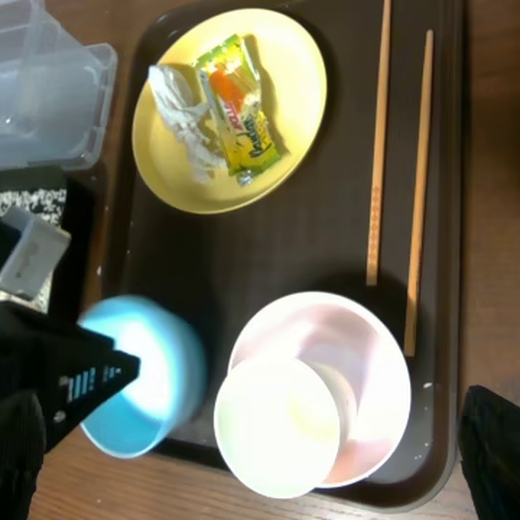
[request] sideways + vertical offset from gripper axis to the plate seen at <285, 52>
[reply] right 3.4 cm, up 6.5 cm
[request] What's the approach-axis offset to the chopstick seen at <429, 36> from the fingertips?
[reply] approx. 31.0 cm
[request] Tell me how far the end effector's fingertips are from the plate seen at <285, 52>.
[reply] approx. 36.2 cm
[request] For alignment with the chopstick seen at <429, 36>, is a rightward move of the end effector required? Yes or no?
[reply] yes
